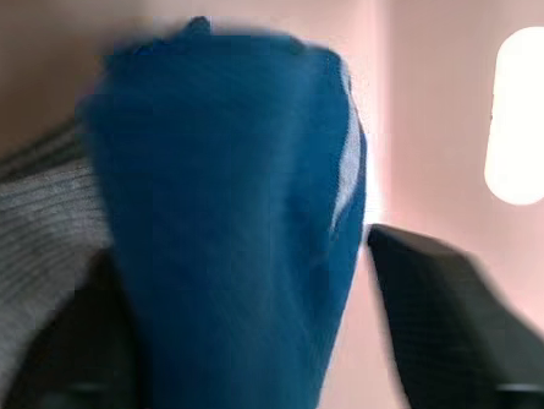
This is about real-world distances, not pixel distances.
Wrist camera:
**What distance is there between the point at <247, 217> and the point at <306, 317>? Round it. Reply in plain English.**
Roughly 3 cm.

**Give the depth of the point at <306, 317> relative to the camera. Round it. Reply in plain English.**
Estimated at 9 cm.

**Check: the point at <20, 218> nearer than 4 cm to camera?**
No

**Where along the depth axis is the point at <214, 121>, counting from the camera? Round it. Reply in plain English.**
It's roughly 7 cm from the lens.

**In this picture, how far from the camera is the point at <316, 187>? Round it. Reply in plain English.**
The depth is 9 cm.

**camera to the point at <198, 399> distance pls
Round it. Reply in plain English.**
It's about 7 cm away.

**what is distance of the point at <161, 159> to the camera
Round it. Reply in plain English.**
Estimated at 6 cm.

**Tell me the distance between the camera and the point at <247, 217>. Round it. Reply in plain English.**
Estimated at 7 cm.

